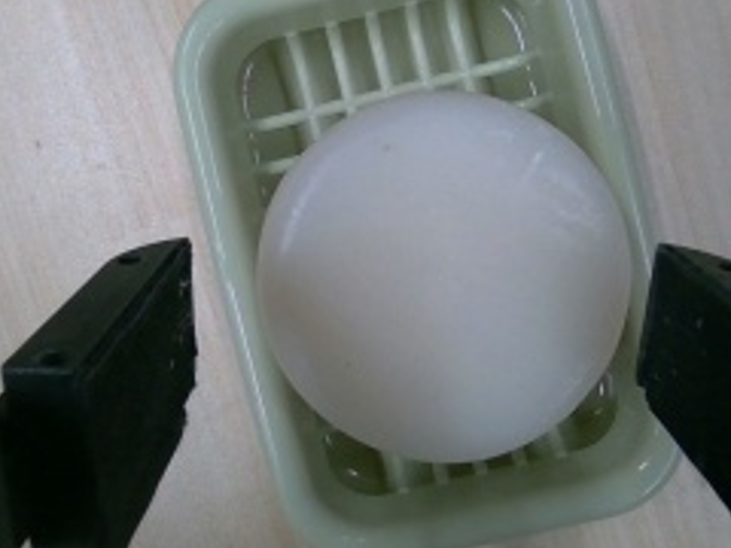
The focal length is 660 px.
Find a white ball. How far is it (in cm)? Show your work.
Location: (446, 275)
Endpoints: (275, 192), (611, 360)
Size in pixels = √((611 − 275)² + (360 − 192)²) = 376 px
Real size ≈ 6.5 cm
Depth = focal length × real size / size in pixels = 660 × 6.5 / 376 = 11.4 cm
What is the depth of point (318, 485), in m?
0.134
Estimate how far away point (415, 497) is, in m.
0.140
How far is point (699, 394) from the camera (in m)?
0.085
